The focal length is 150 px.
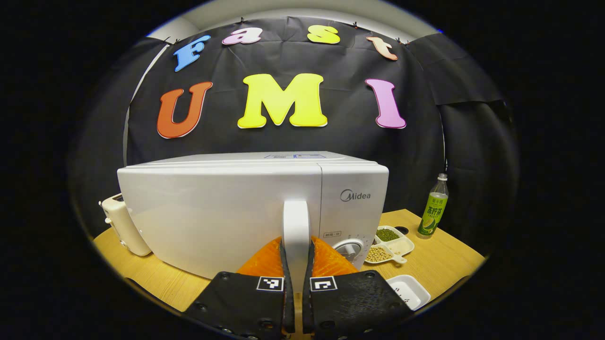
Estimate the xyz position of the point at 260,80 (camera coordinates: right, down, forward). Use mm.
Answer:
(-170, -439, 508)

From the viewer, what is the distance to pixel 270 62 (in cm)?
49.8

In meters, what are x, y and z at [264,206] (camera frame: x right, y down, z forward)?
(-0.032, 0.035, 0.128)

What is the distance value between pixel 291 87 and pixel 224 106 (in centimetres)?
29.0

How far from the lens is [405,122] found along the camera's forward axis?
21.41 inches

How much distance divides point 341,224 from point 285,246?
0.061m

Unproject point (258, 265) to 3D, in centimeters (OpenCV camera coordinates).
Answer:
(-3.0, 7.6, 8.5)

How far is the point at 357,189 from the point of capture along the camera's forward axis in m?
0.132

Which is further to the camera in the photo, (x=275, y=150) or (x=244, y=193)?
(x=275, y=150)

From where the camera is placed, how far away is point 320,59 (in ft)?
1.710

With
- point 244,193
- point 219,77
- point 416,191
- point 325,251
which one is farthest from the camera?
point 416,191

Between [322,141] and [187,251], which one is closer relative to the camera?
[187,251]

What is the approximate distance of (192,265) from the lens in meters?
0.134

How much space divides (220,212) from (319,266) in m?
0.103

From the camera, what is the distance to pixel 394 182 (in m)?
0.576

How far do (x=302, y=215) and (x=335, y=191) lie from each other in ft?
0.125

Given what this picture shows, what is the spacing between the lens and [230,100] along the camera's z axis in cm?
49.8

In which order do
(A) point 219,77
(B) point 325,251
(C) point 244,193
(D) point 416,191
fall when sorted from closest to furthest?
(B) point 325,251, (C) point 244,193, (A) point 219,77, (D) point 416,191

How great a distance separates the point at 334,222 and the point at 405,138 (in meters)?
0.650

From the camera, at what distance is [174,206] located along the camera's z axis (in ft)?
0.392

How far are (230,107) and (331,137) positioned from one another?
42.6 cm

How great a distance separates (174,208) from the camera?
4.72 inches

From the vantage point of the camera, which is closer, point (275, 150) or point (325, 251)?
point (325, 251)
